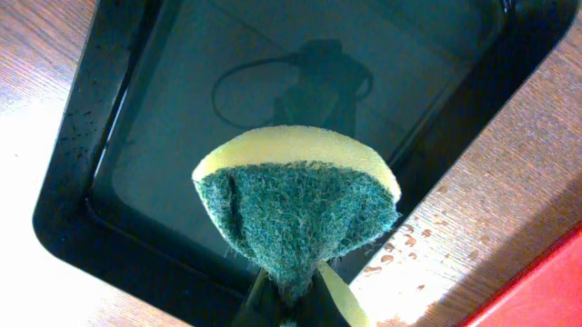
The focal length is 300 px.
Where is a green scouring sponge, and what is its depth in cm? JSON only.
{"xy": [297, 189], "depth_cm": 6.9}
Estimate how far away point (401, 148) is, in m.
0.185
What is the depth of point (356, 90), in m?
0.177
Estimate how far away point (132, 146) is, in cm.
20.0
